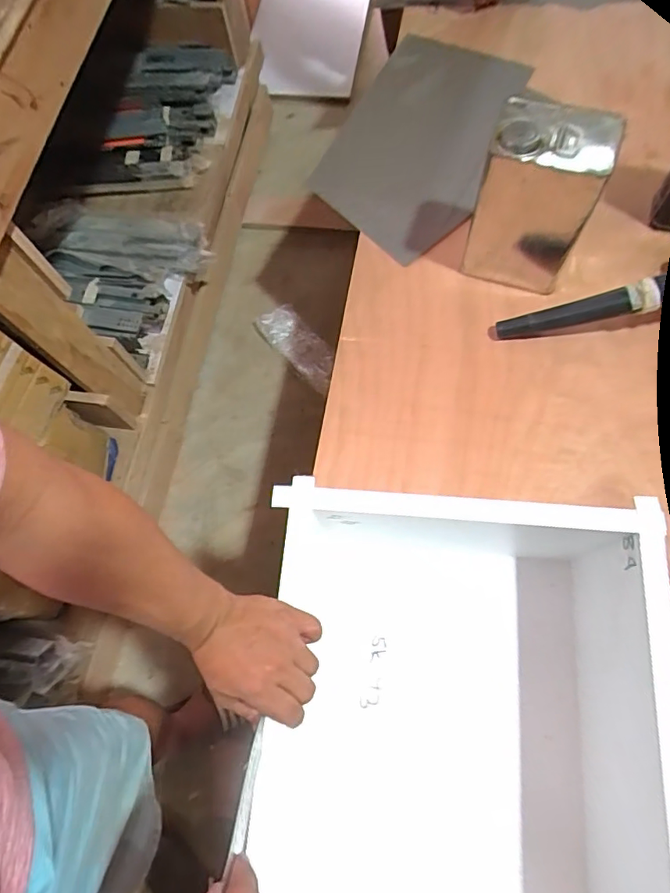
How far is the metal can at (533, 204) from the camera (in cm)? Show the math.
Opposite edges: (567, 104), (516, 288)
Actual span: about 28.0 cm
Span in pixels = sqrt((567 - 516)^2 + (288 - 104)^2) = 191 px
Focal length: about 530 px
Depth = focal length * actual span / span in pixels = 530 * 28.0 / 191 = 77.7 cm
